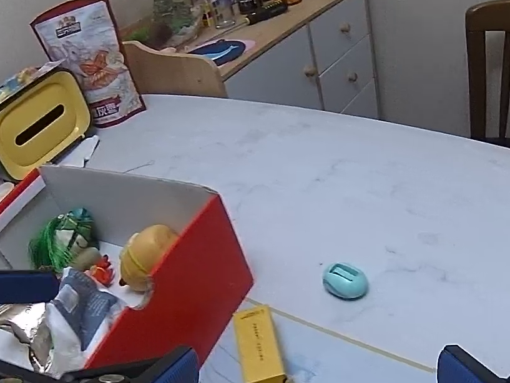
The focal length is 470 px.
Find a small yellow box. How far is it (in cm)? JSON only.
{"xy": [262, 367], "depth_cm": 33.5}
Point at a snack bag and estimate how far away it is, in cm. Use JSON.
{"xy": [78, 34], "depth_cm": 63.9}
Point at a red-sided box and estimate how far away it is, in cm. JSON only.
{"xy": [203, 277], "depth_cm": 36.6}
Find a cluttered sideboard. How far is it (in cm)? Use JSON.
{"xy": [311, 57], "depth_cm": 96.7}
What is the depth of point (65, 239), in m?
0.464
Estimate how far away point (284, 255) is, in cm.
45.9
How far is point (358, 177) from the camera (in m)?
0.526
